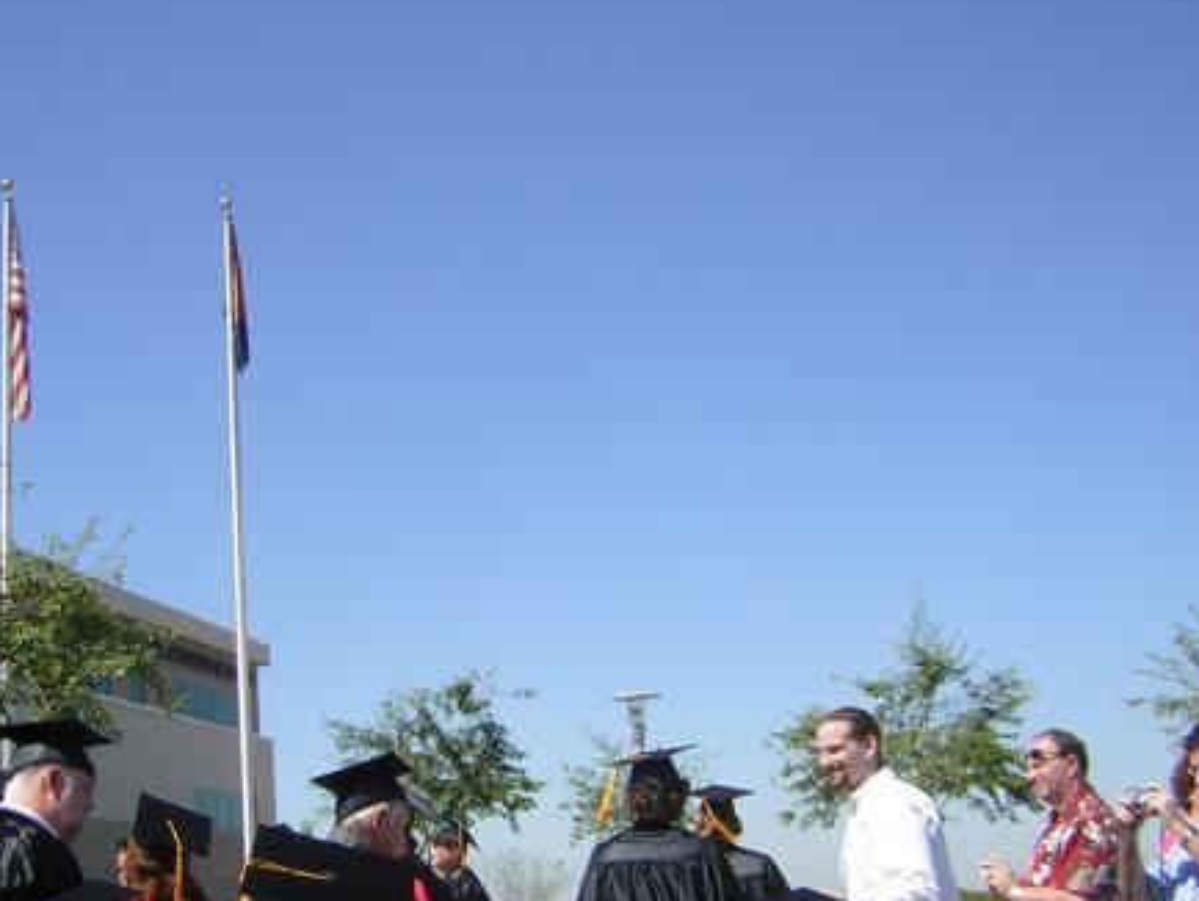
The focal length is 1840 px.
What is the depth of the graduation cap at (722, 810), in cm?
740.0
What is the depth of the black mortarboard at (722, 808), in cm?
740.0
